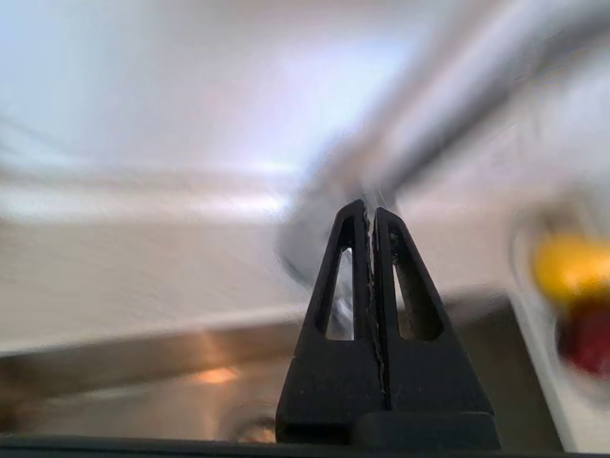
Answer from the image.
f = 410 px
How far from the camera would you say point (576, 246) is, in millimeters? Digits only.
477
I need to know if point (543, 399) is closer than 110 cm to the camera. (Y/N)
Y
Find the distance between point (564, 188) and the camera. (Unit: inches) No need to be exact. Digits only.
22
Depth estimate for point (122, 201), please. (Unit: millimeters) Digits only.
332
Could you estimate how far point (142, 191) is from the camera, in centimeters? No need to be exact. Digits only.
33
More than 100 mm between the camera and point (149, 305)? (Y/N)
Y
